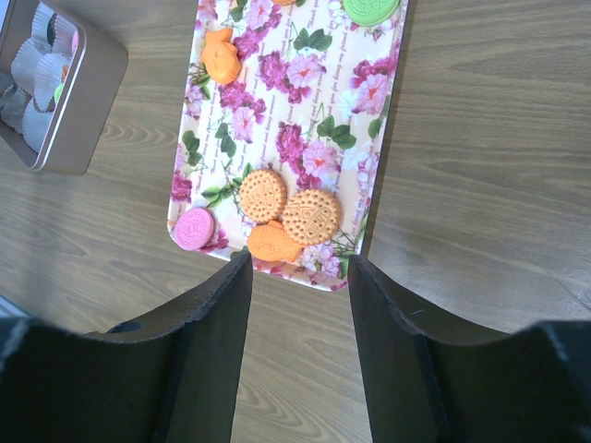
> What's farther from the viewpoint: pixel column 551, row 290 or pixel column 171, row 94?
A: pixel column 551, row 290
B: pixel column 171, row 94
B: pixel column 171, row 94
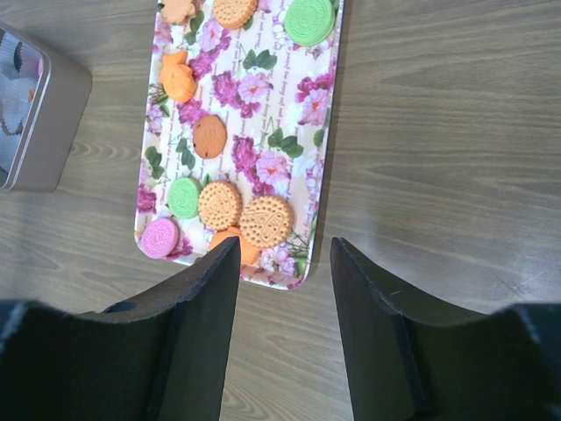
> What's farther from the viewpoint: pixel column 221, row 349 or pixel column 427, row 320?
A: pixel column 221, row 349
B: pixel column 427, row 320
A: pixel column 221, row 349
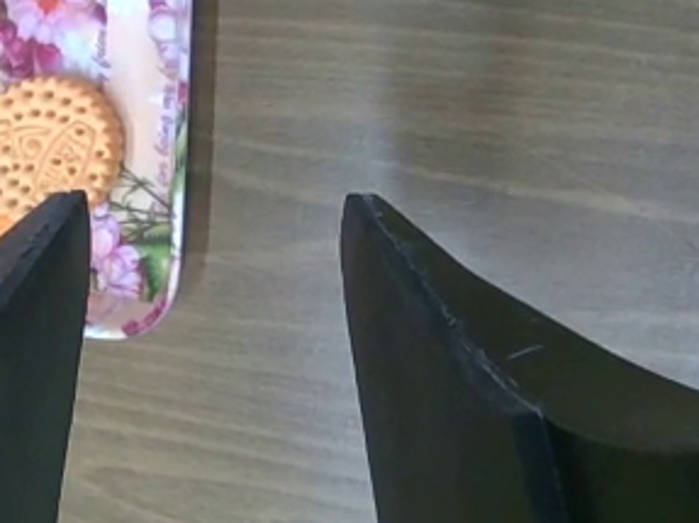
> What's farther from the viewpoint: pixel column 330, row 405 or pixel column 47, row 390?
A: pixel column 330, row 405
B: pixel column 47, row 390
A: pixel column 330, row 405
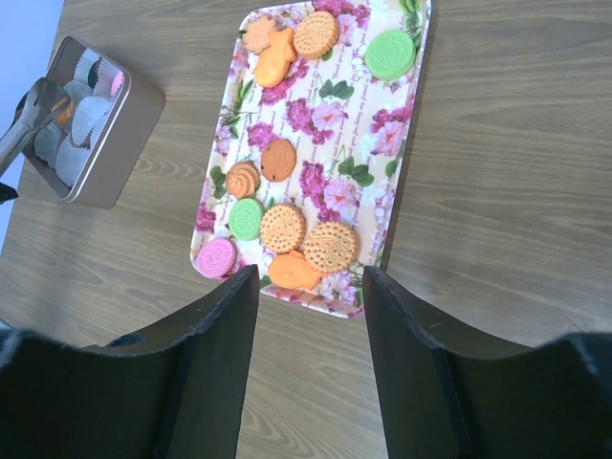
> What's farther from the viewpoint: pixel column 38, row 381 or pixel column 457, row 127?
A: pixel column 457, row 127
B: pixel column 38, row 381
A: pixel column 457, row 127
